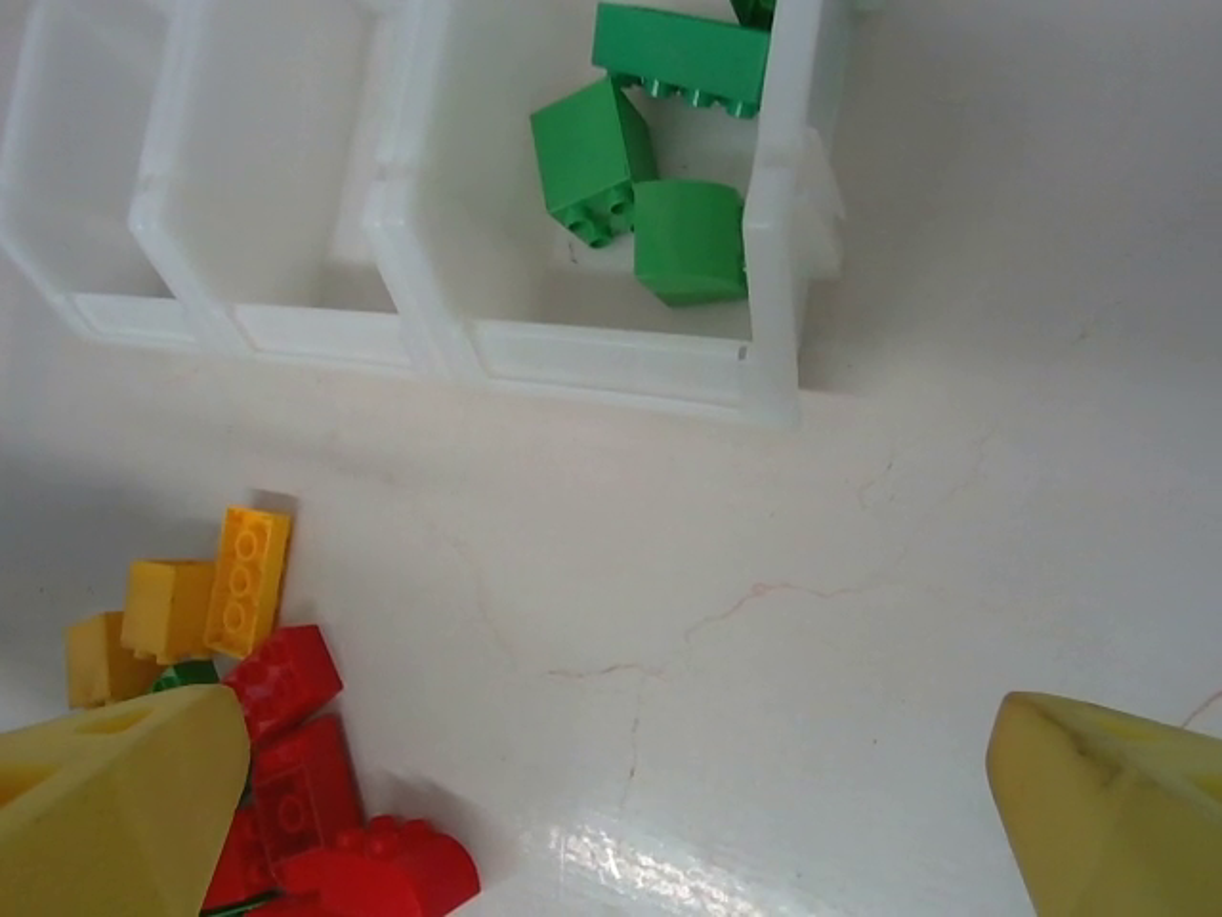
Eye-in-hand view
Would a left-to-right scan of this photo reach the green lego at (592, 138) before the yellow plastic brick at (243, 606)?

No.

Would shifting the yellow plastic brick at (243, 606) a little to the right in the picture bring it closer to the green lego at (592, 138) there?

Yes.

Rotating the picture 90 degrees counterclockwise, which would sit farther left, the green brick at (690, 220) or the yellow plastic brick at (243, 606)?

The green brick.

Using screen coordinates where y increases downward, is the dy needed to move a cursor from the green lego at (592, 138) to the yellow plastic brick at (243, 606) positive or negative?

Positive.

